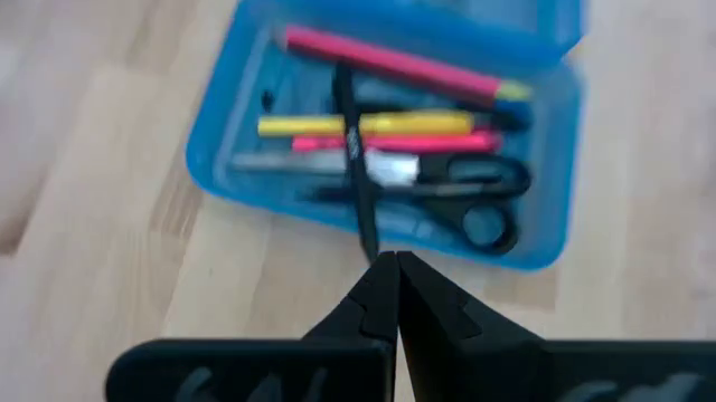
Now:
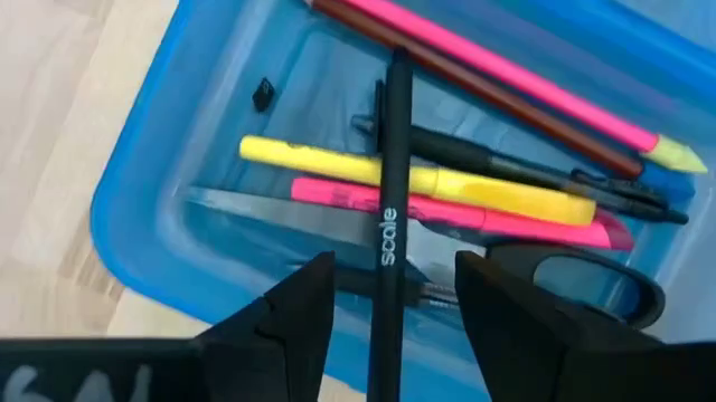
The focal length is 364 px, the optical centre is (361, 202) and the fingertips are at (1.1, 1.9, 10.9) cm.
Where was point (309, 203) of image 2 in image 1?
[304, 150]
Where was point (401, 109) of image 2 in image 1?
[346, 88]
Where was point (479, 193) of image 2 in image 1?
[402, 125]
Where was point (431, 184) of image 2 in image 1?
[373, 124]
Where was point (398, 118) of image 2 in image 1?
[346, 92]
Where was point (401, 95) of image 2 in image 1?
[345, 80]
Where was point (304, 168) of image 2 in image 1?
[298, 131]
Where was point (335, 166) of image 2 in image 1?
[316, 127]
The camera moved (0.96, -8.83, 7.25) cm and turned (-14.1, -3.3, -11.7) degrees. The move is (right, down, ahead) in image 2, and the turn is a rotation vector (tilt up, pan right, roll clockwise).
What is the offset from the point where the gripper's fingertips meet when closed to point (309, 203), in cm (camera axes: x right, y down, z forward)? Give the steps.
In image 1: (304, 150)
Lens distortion: small
With the camera's turn undone = (304, 150) rotated by (14.1, 3.3, 11.7) degrees = (344, 45)
Disparity in y = 45 − 203 = -158 px
Pixels from centre = 45 − 202 = -157 px
Depth = (focal length × move down − pixels from centre × move ahead) / disparity = (364 × (-8.83) − (-157) × 7.25) / (-158) = (-3214.12 − (-1138.25)) / (-158) = -2075.87 / (-158) = 13.1 cm
Right of the camera = (x − centre x) × depth / focal length = (309 − 361) × 13.1 / 364 = -1.9 cm
Down from the camera = (y − centre y) × depth / focal length = (203 − 202) × 13.1 / 364 = 0.0 cm
From the fingertips = (right, down, depth) − fingertips = (-1.9, 0.0, 13.1) − (1.1, 1.9, 10.9) = (-3.0, -1.9, 2.2) cm
Is that point where the fingertips would close? no
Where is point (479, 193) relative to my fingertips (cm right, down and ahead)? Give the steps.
In image 1: (402, 125)
Lens distortion: small
With the camera's turn undone = (402, 125) rotated by (14.1, 3.3, 11.7) degrees = (454, 37)
Disparity in y = 37 − 193 = -156 px
Pixels from centre = 37 − 202 = -165 px
Depth = (focal length × move down − pixels from centre × move ahead) / disparity = (364 × (-8.83) − (-165) × 7.25) / (-156) = (-3214.12 − (-1196.25)) / (-156) = -2017.87 / (-156) = 12.9 cm
Right of the camera = (x − centre x) × depth / focal length = (479 − 361) × 12.9 / 364 = 4.2 cm
Down from the camera = (y − centre y) × depth / focal length = (193 − 202) × 12.9 / 364 = -0.3 cm
From the fingertips = (right, down, depth) − fingertips = (4.2, -0.3, 12.9) − (1.1, 1.9, 10.9) = (3.1, -2.2, 2.0) cm
Is that point where the fingertips would close? no
